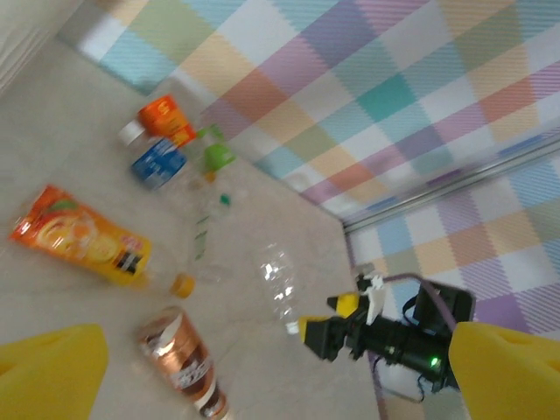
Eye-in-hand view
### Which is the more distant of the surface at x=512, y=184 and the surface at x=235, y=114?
the surface at x=512, y=184

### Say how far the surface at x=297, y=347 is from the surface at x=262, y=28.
539 millimetres

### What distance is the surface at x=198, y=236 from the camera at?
511 millimetres

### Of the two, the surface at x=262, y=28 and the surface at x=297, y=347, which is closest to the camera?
the surface at x=262, y=28

